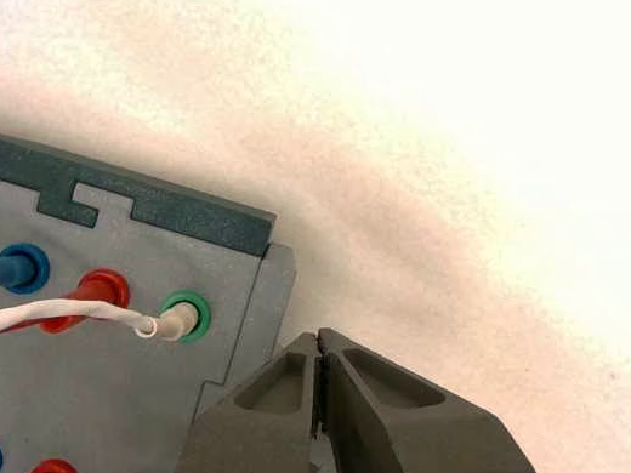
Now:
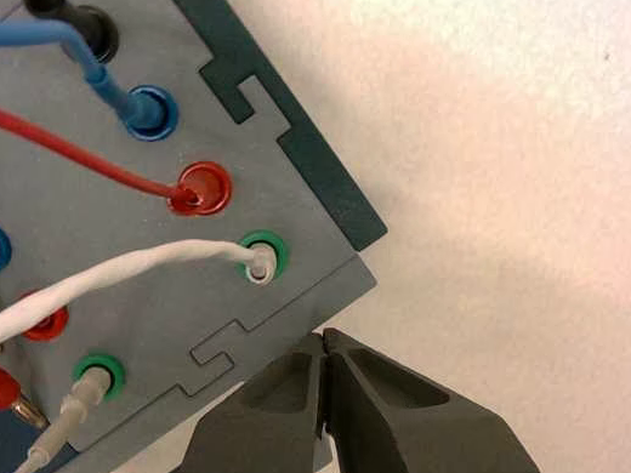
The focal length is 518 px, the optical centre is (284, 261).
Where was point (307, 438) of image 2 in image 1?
on the gripper
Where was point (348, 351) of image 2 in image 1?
on the gripper
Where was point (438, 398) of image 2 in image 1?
on the gripper
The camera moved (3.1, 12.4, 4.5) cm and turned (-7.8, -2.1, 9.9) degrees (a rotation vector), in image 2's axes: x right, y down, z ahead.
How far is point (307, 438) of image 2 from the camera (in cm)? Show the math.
Match in image 1: it moves with the camera, so can't triangulate
Estimated depth ≈ 7.8 cm
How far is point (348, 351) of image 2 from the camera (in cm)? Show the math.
Match in image 1: it moves with the camera, so can't triangulate
Estimated depth ≈ 11.9 cm
